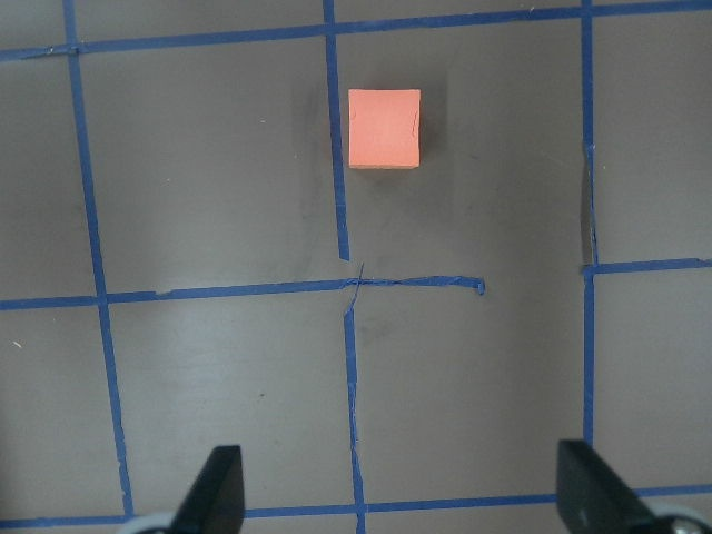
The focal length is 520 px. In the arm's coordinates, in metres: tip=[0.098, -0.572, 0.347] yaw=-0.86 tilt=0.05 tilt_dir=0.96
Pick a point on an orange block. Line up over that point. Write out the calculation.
Orange block: at (384, 117)
Going straight down, the gripper lands at: (378, 305)
Gap right in the image ≈ 0.007 m
Gap up in the image ≈ 0.167 m
Image right, in the arm's axes = (cos(yaw), sin(yaw)) = (cos(-0.86), sin(-0.86)) = (0.652, -0.758)
Image up, in the arm's axes = (-sin(yaw), cos(yaw)) = (0.758, 0.652)
Move = gap right · image right + gap up · image up = 0.007 · (0.652, -0.758) + 0.167 · (0.758, 0.652) = (0.131, 0.104) m
Target = tip + move = (0.098, -0.572) + (0.131, 0.104) = (0.229, -0.468) m
Length of the move = √(0.131² + 0.104²) = 0.167 m
Lined up to begin with (within 0.02 m)? 0.167 ≥ 0.02, so no
